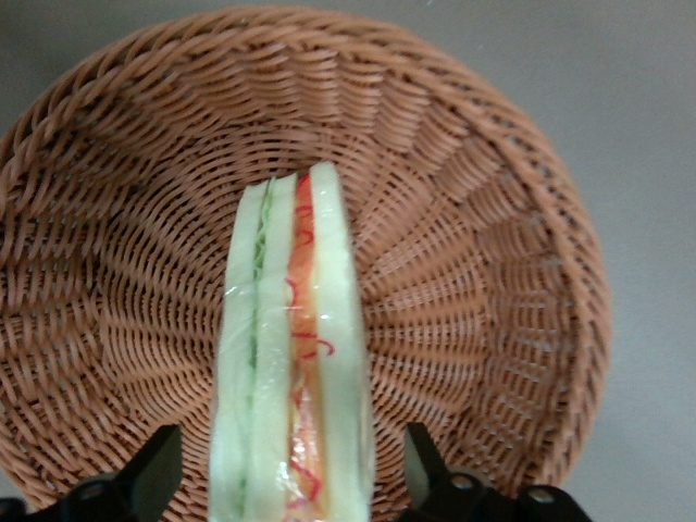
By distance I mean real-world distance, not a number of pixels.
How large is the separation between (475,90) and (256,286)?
11.3 centimetres

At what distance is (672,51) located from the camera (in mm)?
211

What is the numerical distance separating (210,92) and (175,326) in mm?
121

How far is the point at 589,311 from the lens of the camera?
0.580 ft

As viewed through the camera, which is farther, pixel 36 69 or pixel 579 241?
pixel 36 69

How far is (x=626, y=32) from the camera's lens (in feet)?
0.69

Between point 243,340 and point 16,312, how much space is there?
0.13m

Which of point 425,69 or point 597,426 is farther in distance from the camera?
point 597,426

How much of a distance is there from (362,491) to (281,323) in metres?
0.06

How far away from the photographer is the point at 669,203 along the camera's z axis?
22.7 cm

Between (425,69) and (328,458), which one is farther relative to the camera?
(425,69)

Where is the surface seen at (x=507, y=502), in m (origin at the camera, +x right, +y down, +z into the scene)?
(0.040, 0.060, 0.107)

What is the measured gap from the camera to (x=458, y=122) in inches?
6.74

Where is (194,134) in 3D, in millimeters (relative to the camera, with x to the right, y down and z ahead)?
(-76, -64, 203)

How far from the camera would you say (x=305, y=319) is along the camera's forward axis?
0.490ft

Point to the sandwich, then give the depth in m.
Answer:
(291, 348), 0.145 m

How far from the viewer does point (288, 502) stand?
0.12 metres

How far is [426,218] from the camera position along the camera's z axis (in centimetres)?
21.3
